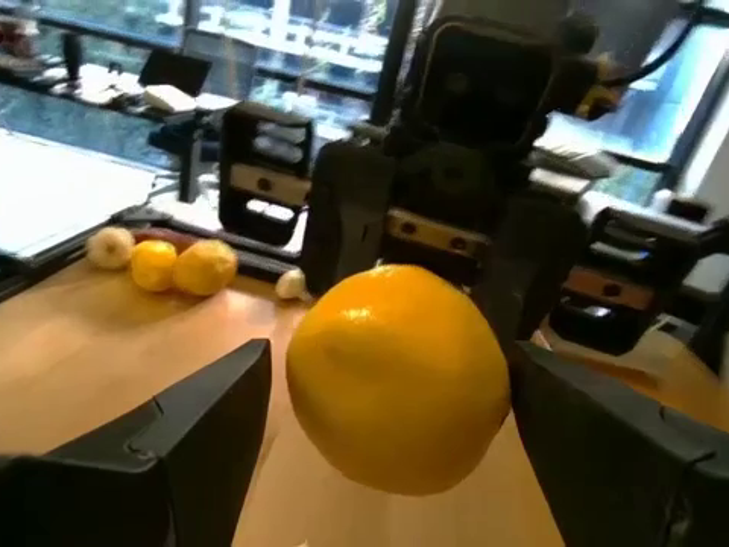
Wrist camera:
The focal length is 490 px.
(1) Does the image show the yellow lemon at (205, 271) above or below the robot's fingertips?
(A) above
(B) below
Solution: A
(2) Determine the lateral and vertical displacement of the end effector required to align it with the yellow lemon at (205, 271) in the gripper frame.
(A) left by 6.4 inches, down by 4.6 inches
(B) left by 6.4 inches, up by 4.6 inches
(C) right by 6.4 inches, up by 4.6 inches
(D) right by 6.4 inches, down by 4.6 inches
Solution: A
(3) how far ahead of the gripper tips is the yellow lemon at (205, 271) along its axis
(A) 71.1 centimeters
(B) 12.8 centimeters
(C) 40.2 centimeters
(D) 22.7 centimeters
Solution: C
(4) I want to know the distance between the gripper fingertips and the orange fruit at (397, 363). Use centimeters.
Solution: 1.5 centimeters
